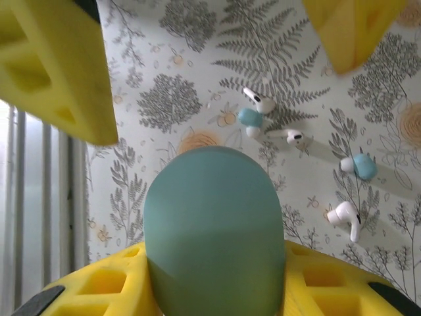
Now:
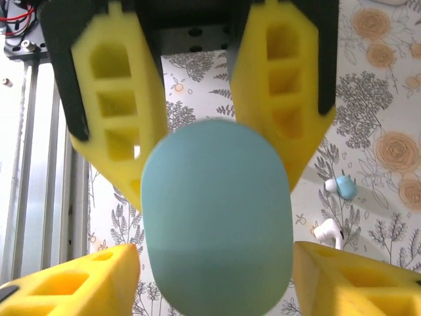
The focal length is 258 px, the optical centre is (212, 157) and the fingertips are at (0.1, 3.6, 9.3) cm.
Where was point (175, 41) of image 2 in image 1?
out of view
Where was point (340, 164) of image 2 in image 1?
[358, 141]
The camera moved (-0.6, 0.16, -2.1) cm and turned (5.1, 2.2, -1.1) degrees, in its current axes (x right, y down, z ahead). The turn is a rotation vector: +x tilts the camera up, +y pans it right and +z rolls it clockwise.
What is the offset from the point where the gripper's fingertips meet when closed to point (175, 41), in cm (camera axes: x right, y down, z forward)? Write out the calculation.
In image 1: out of view, so can't triangulate
Depth: about 11.7 cm
Right of the camera = (x - centre x) * depth / focal length = (175 - 212) * 11.7 / 258 = -1.7 cm
Down from the camera = (y - centre y) * depth / focal length = (41 - 157) * 11.7 / 258 = -5.3 cm
From the fingertips = (right, down, depth) - fingertips = (-1.7, -5.3, 11.7) - (0.1, 3.6, 9.3) = (-1.8, -8.9, 2.4) cm
Between the fingers? no
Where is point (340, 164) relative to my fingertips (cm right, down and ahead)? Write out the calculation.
In image 1: (358, 141)
Lens distortion: small
Without the rotation = (358, 141) rotated by (-5.1, -2.2, 1.1) degrees = (345, 167)
Shift in x = 345 - 340 = 5 px, too small to triangulate
Depth: about 24.6 cm
Right of the camera = (x - centre x) * depth / focal length = (340 - 212) * 24.6 / 258 = 12.2 cm
Down from the camera = (y - centre y) * depth / focal length = (164 - 157) * 24.6 / 258 = 0.7 cm
From the fingertips = (right, down, depth) - fingertips = (12.2, 0.7, 24.6) - (0.1, 3.6, 9.3) = (12.1, -2.9, 15.3) cm
Between the fingers? no
